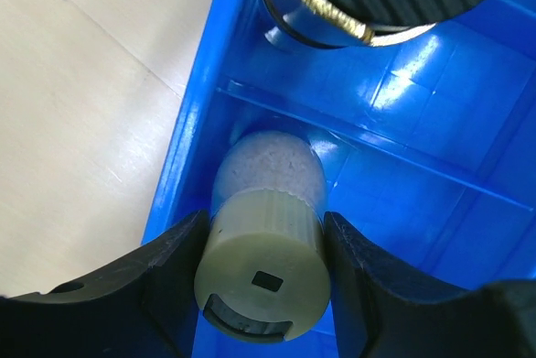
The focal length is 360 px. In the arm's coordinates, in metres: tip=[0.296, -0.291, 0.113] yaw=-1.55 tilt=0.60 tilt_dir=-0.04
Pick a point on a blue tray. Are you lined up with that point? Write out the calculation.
Blue tray: pixel (439, 132)
Going straight down, the gripper lands at: (266, 217)
Offset right in the picture ≈ 0.112 m
Offset up in the picture ≈ 0.020 m
Picture right, in the arm's axes = (cos(yaw), sin(yaw)) = (cos(-1.55), sin(-1.55)) = (0.021, -1.000)
Picture up, in the arm's axes = (-sin(yaw), cos(yaw)) = (1.000, 0.021)
Move = offset right × picture right + offset up × picture up = 0.112 × (0.021, -1.000) + 0.020 × (1.000, 0.021) = (0.022, -0.112) m
Goal = tip + move = (0.296, -0.291) + (0.022, -0.112) = (0.318, -0.403) m
Distance to move = √(0.022² + (-0.112)²) = 0.114 m
Lined up (within 0.02 m)? 0.114 ≥ 0.02, so no
